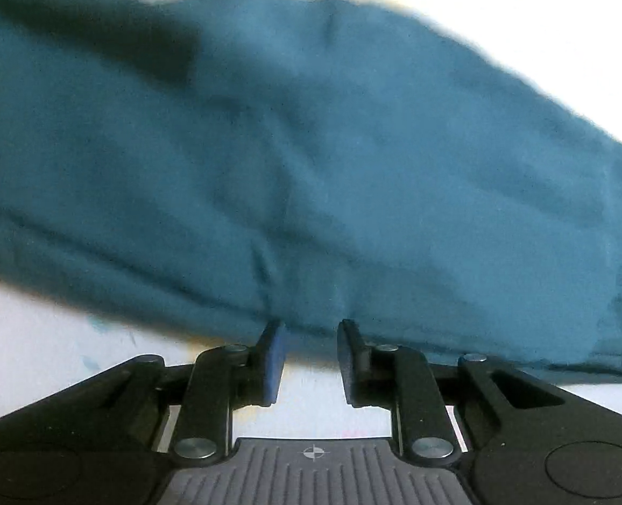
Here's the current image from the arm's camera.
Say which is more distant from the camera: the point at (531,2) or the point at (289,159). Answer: point at (531,2)
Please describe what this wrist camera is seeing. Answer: A large piece of blue-teal fabric with some creases lies across a white surface. The two black fingers of a gripper reach in from the bottom of the view, apart from each other. Some faint coloured marks show on the white surface near the fabric.
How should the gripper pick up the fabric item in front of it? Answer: Pinch a fold or edge of the fabric firmly between the fingers and lift it slowly.
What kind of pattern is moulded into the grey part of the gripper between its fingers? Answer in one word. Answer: Ridges
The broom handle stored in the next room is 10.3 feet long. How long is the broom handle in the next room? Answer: The broom handle is 10.3 feet long.
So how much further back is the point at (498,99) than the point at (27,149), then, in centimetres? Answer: 7.2
